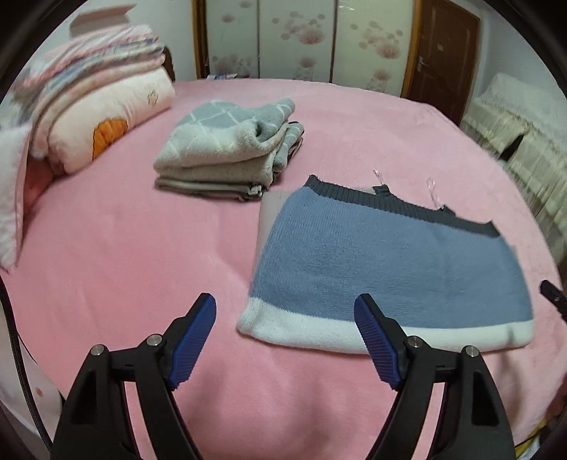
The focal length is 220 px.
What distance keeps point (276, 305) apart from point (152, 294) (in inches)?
5.95

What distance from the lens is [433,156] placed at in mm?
473

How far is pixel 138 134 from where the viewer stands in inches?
23.15

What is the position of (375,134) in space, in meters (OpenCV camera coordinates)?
(0.265, -0.299, 0.531)

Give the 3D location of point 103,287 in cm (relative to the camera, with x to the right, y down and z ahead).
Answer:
(-24.5, 6.6, 22.0)

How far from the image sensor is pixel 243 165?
12.64 inches

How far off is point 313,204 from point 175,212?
216 mm

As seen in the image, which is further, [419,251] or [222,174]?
[222,174]

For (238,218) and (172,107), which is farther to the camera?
(172,107)

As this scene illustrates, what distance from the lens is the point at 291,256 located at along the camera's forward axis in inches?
9.19

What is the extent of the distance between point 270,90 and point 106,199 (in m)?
0.974

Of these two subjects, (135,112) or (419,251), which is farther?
(135,112)

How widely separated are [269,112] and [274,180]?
0.416 feet

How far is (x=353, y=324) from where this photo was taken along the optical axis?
0.631 feet

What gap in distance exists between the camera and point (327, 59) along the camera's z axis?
145.6cm

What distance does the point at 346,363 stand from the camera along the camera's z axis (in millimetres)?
176

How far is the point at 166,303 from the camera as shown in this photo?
0.218 meters
